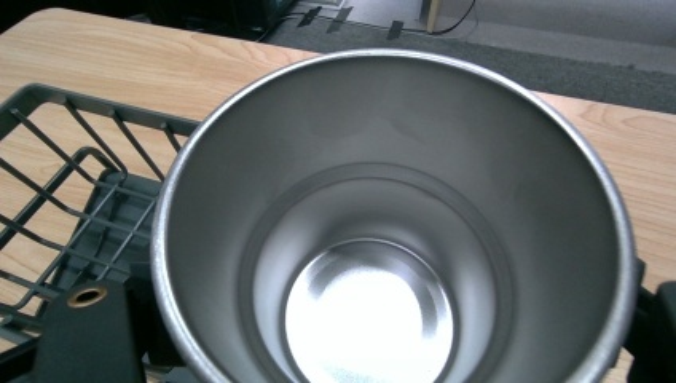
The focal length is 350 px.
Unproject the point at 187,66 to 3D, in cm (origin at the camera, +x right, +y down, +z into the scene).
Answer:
(-14.2, -11.8, 32.7)

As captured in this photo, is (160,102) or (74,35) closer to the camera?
(160,102)

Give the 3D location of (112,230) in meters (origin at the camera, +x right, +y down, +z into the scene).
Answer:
(-0.128, 0.022, 0.196)

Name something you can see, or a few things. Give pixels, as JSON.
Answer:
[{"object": "steel cup", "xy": [383, 240]}]

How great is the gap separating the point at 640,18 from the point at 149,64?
5.129ft

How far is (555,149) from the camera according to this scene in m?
0.058

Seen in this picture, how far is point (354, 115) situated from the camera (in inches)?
3.17

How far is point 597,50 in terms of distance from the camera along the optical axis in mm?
1243

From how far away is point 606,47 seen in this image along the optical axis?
1246 mm

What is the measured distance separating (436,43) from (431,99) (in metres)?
1.397

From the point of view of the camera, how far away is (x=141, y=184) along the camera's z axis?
0.663 feet

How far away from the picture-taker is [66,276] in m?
0.191

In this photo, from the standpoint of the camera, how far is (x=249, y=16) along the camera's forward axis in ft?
4.139

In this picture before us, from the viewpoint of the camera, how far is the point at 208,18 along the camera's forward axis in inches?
49.92

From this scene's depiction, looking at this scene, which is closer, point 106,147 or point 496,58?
point 106,147

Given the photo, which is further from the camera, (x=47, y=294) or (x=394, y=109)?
(x=47, y=294)

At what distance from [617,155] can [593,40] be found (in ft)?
4.499

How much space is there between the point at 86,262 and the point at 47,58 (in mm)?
278
